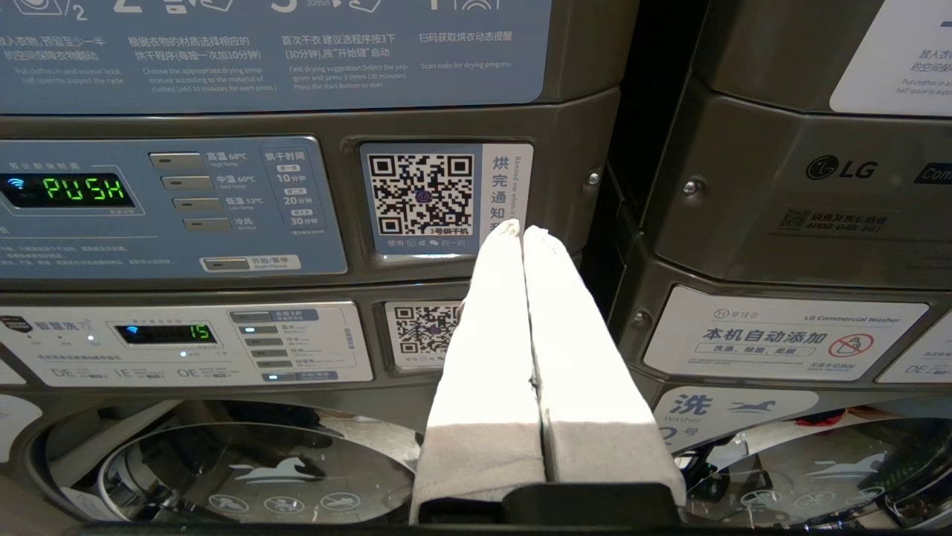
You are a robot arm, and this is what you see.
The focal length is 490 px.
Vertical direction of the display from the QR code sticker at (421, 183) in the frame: down
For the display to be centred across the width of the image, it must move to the right.
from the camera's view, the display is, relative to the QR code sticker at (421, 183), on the left.
